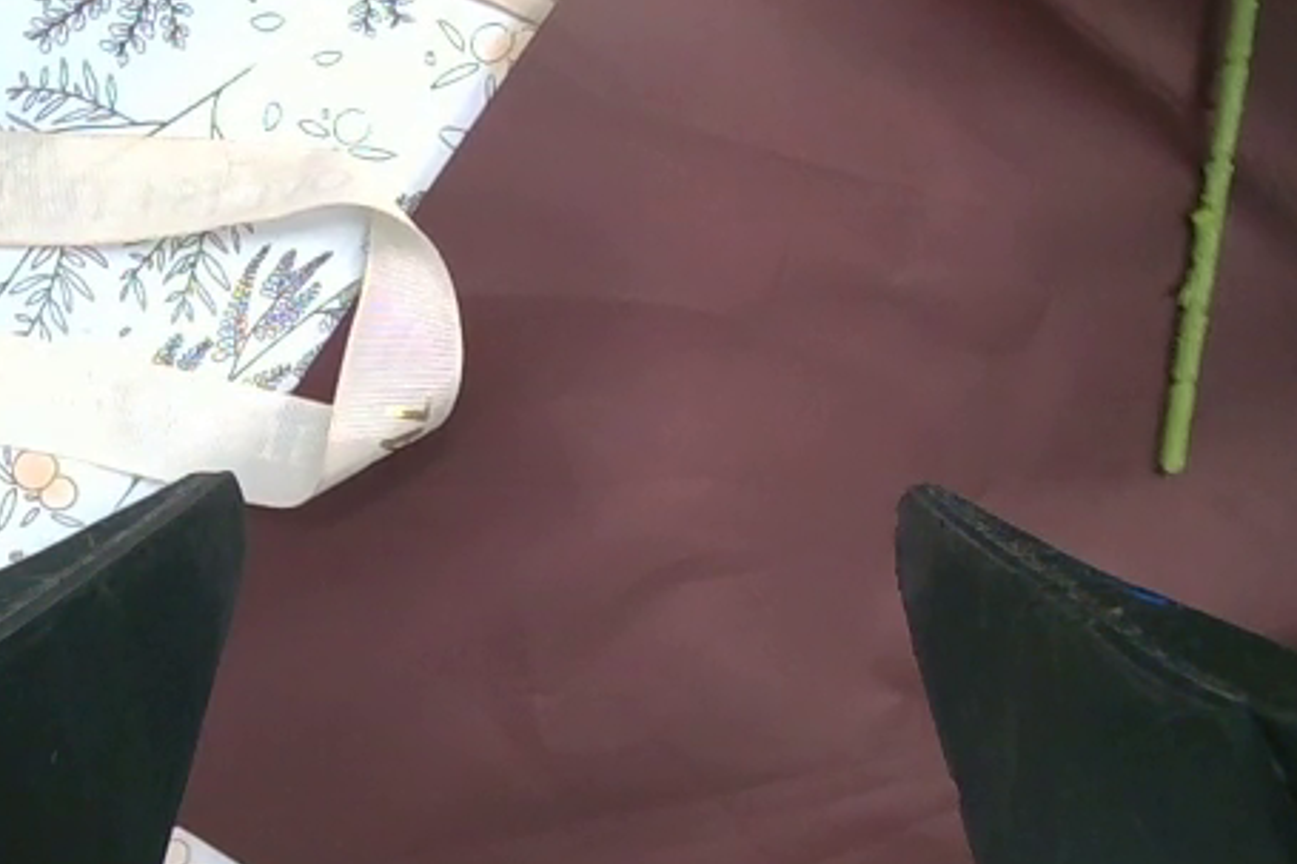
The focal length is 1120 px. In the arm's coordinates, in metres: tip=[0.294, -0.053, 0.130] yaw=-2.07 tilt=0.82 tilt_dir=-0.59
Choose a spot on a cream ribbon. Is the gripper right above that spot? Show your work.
Cream ribbon: at (81, 400)
Spot straight below the gripper: (526, 417)
Error right in the image: about -0.100 m
Error up in the image: about 0.004 m
Image right, in the arm's axes = (cos(yaw), sin(yaw)) = (cos(-2.07), sin(-2.07)) = (-0.479, -0.878)
Image up, in the arm's axes = (-sin(yaw), cos(yaw)) = (0.878, -0.479)
Move = error right * image right + error up * image up = -0.100 * (-0.479, -0.878) + 0.004 * (0.878, -0.479) = (0.051, 0.086) m
Goal = tip + move = (0.294, -0.053) + (0.051, 0.086) = (0.345, 0.033) m
Length of the move = sqrt(0.051^2 + 0.086^2) = 0.100 m
Lined up (within 0.02 m)? 0.100 >= 0.02, so no
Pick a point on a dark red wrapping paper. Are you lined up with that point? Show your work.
Dark red wrapping paper: at (810, 223)
Spot straight below the gripper: (526, 417)
Error right in the image: about 0.066 m
Error up in the image: about 0.045 m
Image right, in the arm's axes = (cos(yaw), sin(yaw)) = (cos(-2.07), sin(-2.07)) = (-0.479, -0.878)
Image up, in the arm's axes = (-sin(yaw), cos(yaw)) = (0.878, -0.479)
Move = error right * image right + error up * image up = 0.066 * (-0.479, -0.878) + 0.045 * (0.878, -0.479) = (0.008, -0.080) m
Goal = tip + move = (0.294, -0.053) + (0.008, -0.080) = (0.302, -0.133) m
Length of the move = sqrt(0.008^2 + (-0.080)^2) = 0.080 m
Lined up (within 0.02 m)? 0.080 >= 0.02, so no
